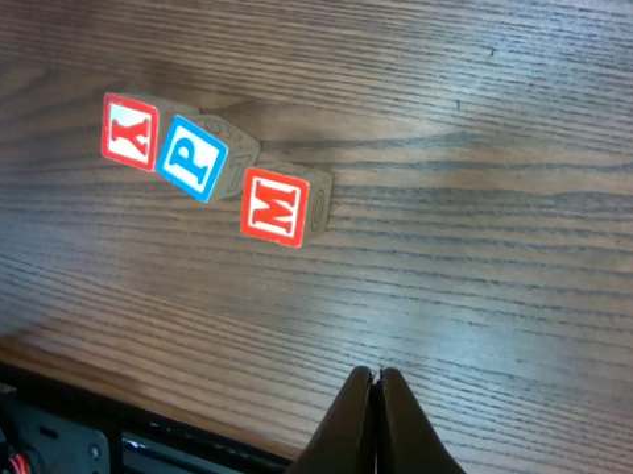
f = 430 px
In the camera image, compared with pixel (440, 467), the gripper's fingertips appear higher.
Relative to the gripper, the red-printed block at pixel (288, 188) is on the left.
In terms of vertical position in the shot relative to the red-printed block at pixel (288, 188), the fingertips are further down.
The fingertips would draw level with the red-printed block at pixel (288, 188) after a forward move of 10.0 centimetres.
